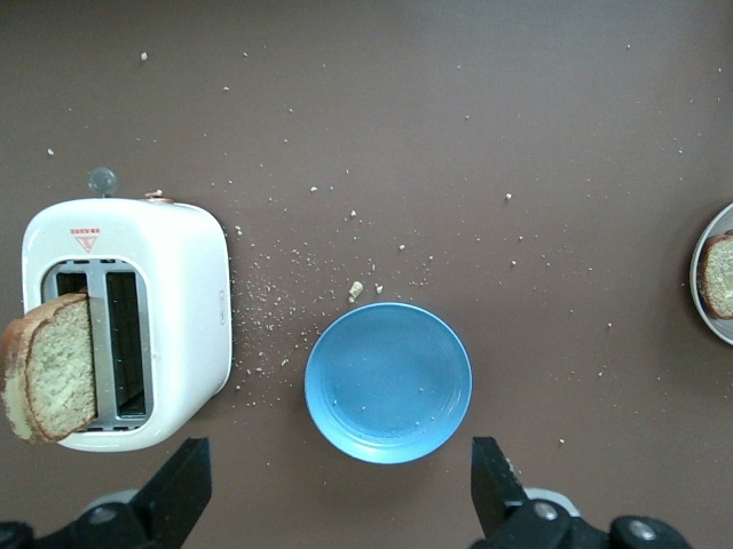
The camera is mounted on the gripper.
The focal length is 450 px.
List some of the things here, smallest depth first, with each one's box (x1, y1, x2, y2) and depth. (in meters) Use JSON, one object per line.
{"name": "bread slice", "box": [0, 293, 96, 443], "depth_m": 0.330}
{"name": "white toaster", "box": [22, 192, 232, 452], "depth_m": 0.367}
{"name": "blue plate", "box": [305, 303, 472, 464], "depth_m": 0.542}

